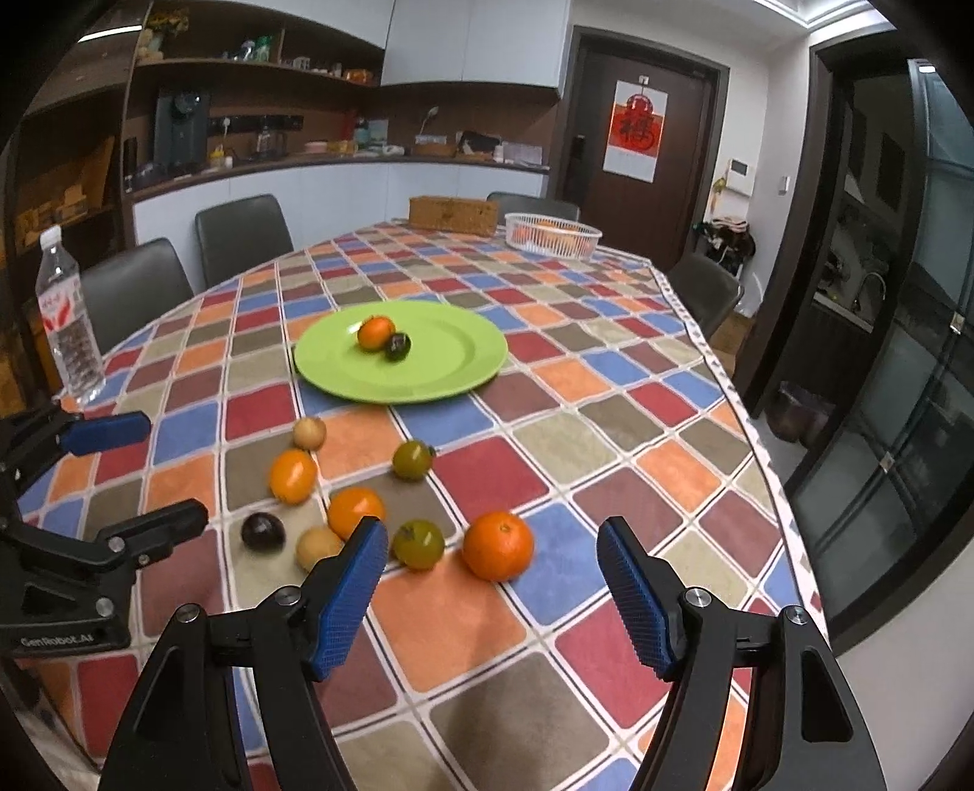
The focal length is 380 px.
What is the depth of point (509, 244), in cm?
90.8
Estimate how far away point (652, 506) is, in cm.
25.9
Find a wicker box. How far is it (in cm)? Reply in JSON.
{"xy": [461, 215], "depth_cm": 95.1}
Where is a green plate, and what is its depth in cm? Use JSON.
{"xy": [458, 350], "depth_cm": 39.5}
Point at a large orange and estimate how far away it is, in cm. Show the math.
Pixel: (498, 542)
Endpoints: (464, 539), (532, 554)
Apparent span = √((532 − 464)² + (554 − 539)²) = 70 px
True span ≈ 3.7 cm
Depth = focal length × true span ÷ apparent span = 380 × 3.7 ÷ 70 = 20.1 cm
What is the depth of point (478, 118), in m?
1.724
